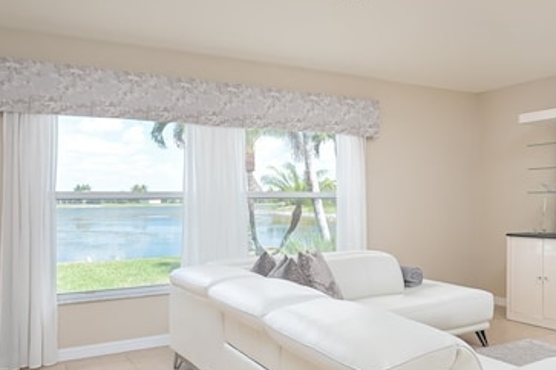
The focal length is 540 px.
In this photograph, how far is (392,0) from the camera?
3550 millimetres

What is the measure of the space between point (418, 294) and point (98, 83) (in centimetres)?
314

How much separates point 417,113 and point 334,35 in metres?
2.12

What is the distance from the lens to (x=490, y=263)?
6.24m

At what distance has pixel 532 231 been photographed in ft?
18.5

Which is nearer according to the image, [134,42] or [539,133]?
[134,42]

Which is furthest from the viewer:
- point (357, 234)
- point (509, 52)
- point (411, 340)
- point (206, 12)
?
point (357, 234)

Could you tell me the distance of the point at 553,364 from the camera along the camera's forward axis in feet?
6.42

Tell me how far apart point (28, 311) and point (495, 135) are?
16.8 ft

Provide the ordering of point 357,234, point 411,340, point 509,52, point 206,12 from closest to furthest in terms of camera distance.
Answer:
1. point 411,340
2. point 206,12
3. point 509,52
4. point 357,234

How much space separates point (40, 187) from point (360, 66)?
9.93ft

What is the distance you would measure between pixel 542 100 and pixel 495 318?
244 centimetres

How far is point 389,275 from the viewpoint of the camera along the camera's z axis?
4541mm

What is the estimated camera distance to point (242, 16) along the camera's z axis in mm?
3956

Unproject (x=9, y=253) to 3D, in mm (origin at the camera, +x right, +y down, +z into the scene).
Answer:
(-1984, 513, 4366)

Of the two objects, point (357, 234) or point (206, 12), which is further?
point (357, 234)

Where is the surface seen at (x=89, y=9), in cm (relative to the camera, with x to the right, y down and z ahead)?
(-128, -122, 395)

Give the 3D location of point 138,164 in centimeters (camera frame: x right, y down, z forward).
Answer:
(-120, -18, 496)

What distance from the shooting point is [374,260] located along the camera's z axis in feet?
15.0

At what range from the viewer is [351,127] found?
18.3 ft

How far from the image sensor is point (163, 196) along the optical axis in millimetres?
5004

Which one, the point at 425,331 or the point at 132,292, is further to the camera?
the point at 132,292

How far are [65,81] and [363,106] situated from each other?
281 cm
